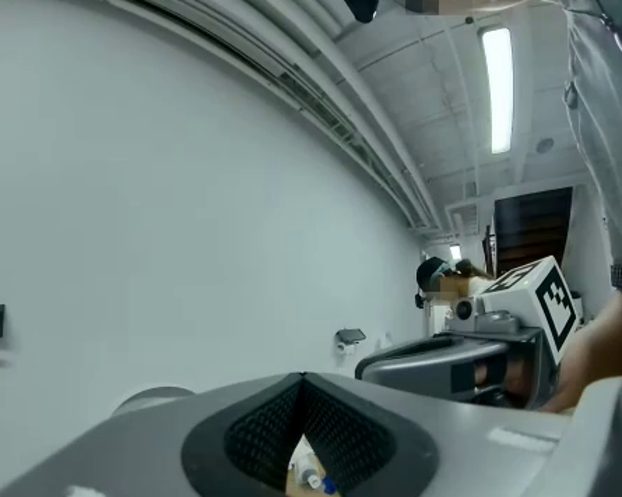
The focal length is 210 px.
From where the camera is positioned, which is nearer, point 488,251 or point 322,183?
point 322,183

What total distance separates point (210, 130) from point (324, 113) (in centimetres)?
101.5

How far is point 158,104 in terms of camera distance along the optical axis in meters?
0.70

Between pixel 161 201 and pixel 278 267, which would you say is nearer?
pixel 161 201

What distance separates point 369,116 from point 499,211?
246.3 cm

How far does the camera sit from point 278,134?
1.25 metres

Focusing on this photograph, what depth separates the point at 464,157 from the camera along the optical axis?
2.03 m

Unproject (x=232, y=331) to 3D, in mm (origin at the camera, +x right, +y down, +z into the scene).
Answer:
(-324, 339, 794)

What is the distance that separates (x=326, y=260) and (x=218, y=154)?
0.87 meters

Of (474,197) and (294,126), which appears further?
(474,197)

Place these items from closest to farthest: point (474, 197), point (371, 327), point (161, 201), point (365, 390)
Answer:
point (365, 390) → point (161, 201) → point (371, 327) → point (474, 197)

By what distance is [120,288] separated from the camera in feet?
1.73

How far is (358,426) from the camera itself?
6.2 cm

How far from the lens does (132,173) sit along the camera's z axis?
60.8 centimetres

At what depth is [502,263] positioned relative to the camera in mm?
2841

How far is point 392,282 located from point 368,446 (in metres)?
2.31

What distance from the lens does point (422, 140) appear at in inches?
76.62

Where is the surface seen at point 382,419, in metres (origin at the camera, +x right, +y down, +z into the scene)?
(0.026, 0.059, 0.058)

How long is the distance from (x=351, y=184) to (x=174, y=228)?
4.956ft

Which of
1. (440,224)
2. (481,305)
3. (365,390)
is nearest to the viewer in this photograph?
(365,390)

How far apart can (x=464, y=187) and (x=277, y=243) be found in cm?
274.7

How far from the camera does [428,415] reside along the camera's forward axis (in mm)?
56

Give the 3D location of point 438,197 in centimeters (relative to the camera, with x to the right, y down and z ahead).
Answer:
(181.4, -76.6, 279.0)
